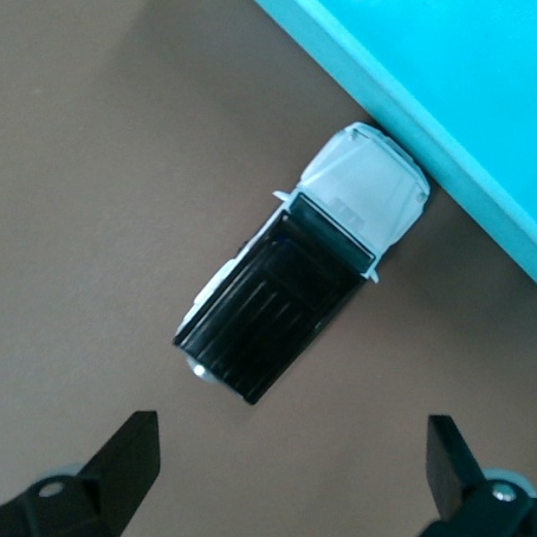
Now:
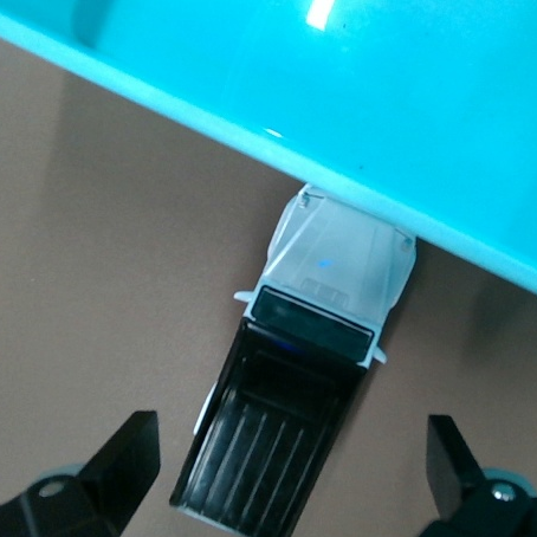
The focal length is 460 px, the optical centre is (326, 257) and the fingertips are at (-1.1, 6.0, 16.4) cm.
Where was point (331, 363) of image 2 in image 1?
[340, 267]
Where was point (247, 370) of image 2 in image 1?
[274, 252]
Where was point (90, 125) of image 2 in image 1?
[179, 8]
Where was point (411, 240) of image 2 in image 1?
[425, 194]
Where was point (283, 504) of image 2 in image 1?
[266, 366]
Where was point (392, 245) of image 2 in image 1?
[409, 194]
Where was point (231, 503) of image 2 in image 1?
[224, 355]
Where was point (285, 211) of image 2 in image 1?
[332, 140]
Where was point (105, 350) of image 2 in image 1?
[128, 211]
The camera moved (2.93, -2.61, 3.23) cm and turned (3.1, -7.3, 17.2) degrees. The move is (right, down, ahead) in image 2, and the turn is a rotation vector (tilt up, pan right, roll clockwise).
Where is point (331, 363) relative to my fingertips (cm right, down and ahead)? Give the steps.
In image 1: (340, 267)
Lens distortion: small
Corrected for the turn = (340, 267) rotated by (-3.1, 7.3, -17.2) degrees = (405, 278)
Disparity in y = 278 − 363 = -85 px
Pixels from centre = 278 − 257 = 21 px
Depth = (focal length × move down − pixels from centre × move ahead) ÷ disparity = (460 × (-2.61) − 21 × 3.23) ÷ (-85) = (-1200.6 − 67.83) ÷ (-85) = -1268.43 ÷ (-85) = 14.9 cm
Right of the camera = (x − centre x) × depth ÷ focal length = (331 − 326) × 14.9 ÷ 460 = 0.2 cm
Down from the camera = (y − centre y) × depth ÷ focal length = (363 − 257) × 14.9 ÷ 460 = 3.4 cm
Offset = (right, down, depth) − fingertips = (0.2, 3.4, 14.9) − (-1.1, 6.0, 16.4) = (1.3, -2.6, -1.5) cm
Would closing now pinch that exact spot? no
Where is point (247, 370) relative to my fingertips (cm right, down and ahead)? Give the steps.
In image 1: (274, 252)
Lens distortion: small
Corrected for the turn = (274, 252) rotated by (-3.1, 7.3, -17.2) degrees = (336, 283)
Disparity in x = 336 − 247 = 89 px
Pixels from centre = 336 − 326 = 10 px
Depth = (focal length × move right − pixels from centre × move ahead) ÷ disparity = (460 × 2.93 − 10 × 3.23) ÷ 89 = (1347.8 − 32.3) ÷ 89 = 1315.5 ÷ 89 = 14.8 cm
Right of the camera = (x − centre x) × depth ÷ focal length = (247 − 326) × 14.8 ÷ 460 = -2.5 cm
Down from the camera = (y − centre y) × depth ÷ focal length = (370 − 257) × 14.8 ÷ 460 = 3.6 cm
Offset = (right, down, depth) − fingertips = (-2.5, 3.6, 14.8) − (-1.1, 6.0, 16.4) = (-1.4, -2.4, -1.6) cm
Would closing now pinch that exact spot? no
